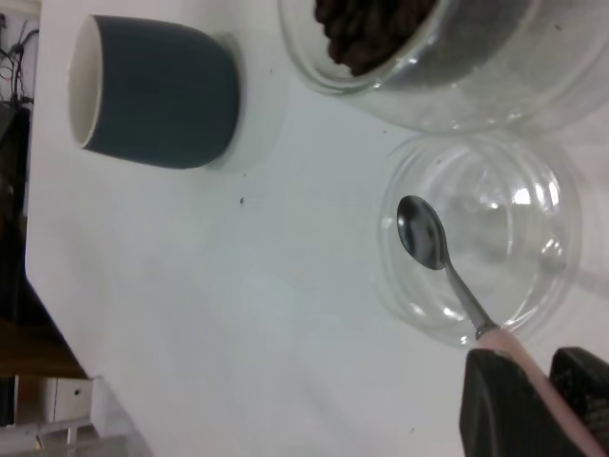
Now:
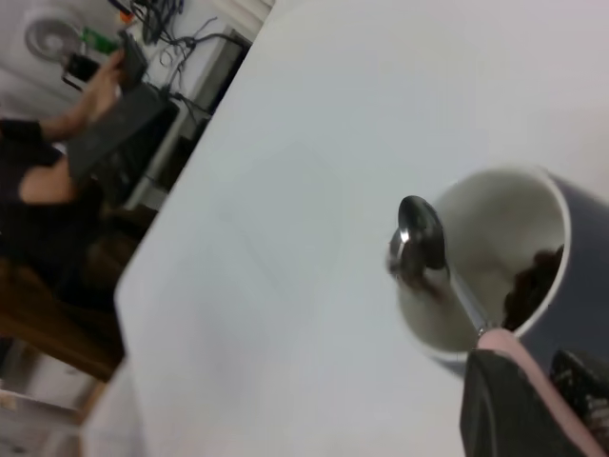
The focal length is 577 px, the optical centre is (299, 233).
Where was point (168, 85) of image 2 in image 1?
[15, 94]
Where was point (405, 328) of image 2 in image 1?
[75, 147]
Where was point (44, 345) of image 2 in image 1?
[20, 373]
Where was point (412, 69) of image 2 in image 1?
out of view
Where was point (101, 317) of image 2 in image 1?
hidden
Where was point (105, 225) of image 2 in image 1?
hidden
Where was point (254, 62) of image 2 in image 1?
[42, 38]
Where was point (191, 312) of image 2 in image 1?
[62, 252]
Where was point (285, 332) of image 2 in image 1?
[109, 223]
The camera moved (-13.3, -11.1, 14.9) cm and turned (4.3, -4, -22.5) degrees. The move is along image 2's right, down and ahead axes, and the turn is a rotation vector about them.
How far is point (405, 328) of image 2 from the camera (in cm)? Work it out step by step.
In image 1: (75, 147)
Lens distortion: small
Corrected for the turn = (75, 147) rotated by (-4.3, 4, 22.5) degrees = (161, 123)
Parallax in x = 161 − 405 = -244 px
Pixels from centre = 161 − 299 = -138 px
Depth = (focal length × move right − pixels from centre × move ahead) / parallax = (577 × (-13.3) − (-138) × 14.9) / (-244) = (-7674.1 − (-2056.2)) / (-244) = -5617.9 / (-244) = 23.0 cm
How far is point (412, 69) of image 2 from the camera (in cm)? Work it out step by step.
In image 1: out of view, so can't triangulate
Estimated depth ≈ 46.4 cm
